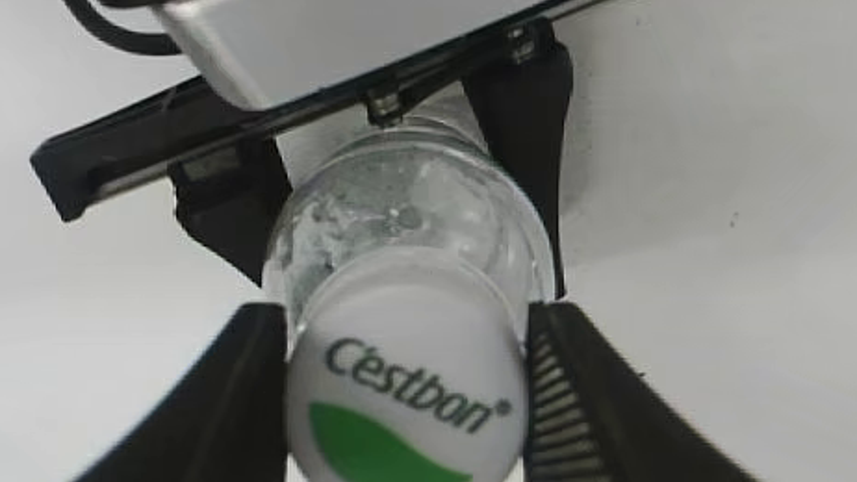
Is the separation between the cap at x=399, y=410 and the tool tip below 30 millimeters? True or false? true
